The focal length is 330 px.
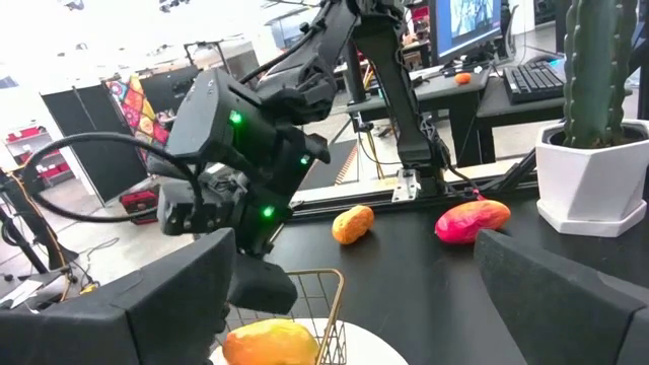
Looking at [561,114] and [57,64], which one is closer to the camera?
[561,114]

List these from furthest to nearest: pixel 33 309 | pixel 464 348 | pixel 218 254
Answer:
pixel 33 309 → pixel 464 348 → pixel 218 254

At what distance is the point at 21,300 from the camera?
8.242 feet

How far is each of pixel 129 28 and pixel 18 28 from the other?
1229mm

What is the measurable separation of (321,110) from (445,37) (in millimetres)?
758

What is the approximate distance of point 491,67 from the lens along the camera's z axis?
1127 millimetres

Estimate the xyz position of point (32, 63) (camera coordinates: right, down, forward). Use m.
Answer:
(-3.852, -1.600, 4.258)

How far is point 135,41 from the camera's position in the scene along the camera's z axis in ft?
15.708

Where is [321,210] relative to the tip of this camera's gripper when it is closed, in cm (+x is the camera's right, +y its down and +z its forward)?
(-2.3, 4.0, 67.7)

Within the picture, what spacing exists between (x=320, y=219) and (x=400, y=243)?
0.750 ft

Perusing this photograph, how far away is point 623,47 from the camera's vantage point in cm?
38.8

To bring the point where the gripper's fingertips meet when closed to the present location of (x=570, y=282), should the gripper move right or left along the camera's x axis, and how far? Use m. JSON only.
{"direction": "right", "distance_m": 0.042}

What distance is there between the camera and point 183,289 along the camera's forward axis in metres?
0.075

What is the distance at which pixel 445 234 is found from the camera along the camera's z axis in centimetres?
53.5

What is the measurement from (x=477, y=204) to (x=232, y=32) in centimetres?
539.6

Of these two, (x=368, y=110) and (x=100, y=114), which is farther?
(x=100, y=114)

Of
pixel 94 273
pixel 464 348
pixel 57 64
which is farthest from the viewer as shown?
pixel 57 64

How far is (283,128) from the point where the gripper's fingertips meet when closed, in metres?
0.202

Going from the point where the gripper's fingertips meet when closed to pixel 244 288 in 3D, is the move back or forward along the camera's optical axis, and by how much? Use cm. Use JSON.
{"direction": "forward", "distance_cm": 14.0}

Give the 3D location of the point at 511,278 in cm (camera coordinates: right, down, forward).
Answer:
(5.0, 2.5, 8.9)

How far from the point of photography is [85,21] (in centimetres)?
450.9

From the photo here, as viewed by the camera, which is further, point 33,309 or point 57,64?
point 57,64

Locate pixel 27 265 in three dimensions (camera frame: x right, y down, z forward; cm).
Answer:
(-277.0, 73.5, 300.9)

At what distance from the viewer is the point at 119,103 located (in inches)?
181.70

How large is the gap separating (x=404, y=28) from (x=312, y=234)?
43.2 cm

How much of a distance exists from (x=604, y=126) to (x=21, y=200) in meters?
3.778

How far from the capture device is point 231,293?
0.249 metres
